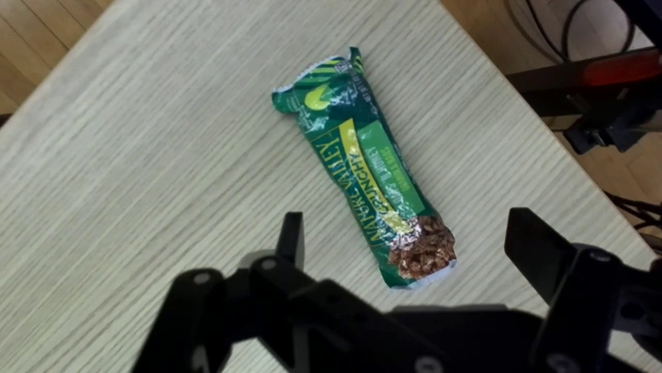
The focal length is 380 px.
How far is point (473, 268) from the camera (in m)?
0.23
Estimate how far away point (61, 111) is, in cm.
19.9
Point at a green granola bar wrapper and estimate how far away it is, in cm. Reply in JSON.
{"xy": [329, 97], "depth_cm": 18.4}
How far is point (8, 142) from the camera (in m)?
0.20
